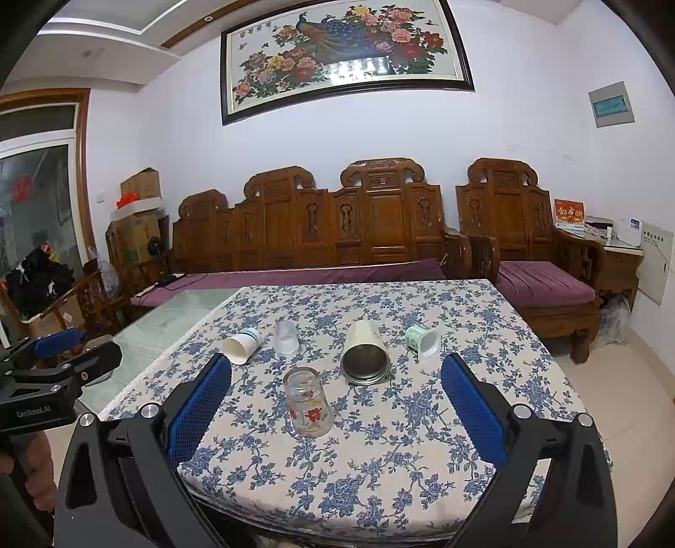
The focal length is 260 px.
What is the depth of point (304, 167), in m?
1.60
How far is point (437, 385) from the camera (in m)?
0.43
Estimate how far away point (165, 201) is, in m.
1.93
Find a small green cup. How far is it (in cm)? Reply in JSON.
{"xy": [423, 339], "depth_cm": 50.0}
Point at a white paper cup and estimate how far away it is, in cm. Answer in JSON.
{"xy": [241, 345], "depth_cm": 53.9}
